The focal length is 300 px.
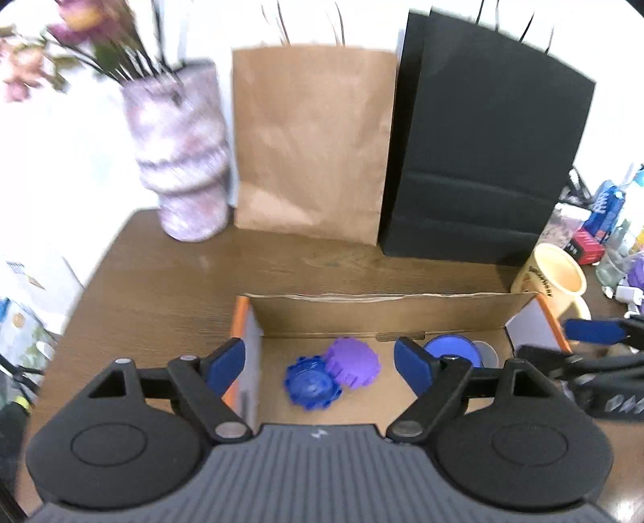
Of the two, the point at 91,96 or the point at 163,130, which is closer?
the point at 163,130

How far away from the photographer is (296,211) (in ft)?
1.344

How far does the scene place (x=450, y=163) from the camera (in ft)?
1.040

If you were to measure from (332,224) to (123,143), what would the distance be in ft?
1.260

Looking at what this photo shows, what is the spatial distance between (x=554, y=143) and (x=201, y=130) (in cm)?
43.9

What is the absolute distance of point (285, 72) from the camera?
0.986ft

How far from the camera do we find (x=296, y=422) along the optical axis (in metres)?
0.250

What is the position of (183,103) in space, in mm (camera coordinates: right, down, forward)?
(-148, -178, 266)

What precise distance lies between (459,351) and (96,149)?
634mm

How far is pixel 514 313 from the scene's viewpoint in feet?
1.024

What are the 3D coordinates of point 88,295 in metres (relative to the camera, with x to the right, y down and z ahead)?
(-0.326, 0.039, 0.328)

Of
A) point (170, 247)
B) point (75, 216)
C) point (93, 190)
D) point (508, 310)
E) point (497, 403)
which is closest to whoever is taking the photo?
point (497, 403)

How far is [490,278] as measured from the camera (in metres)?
0.396

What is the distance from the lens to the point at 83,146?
39.1 centimetres

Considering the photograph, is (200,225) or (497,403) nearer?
(497,403)

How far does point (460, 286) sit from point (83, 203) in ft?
2.368

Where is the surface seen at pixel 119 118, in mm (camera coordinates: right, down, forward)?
(-331, -247, 366)

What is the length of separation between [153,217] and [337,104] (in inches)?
13.76

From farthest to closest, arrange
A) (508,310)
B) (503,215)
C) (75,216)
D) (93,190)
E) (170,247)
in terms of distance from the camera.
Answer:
(75,216)
(93,190)
(170,247)
(503,215)
(508,310)

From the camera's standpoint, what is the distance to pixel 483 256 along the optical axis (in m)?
0.409

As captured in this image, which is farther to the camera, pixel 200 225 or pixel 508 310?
pixel 200 225

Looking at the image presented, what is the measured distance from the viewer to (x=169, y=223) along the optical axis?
39.6 centimetres

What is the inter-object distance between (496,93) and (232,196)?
0.388 m
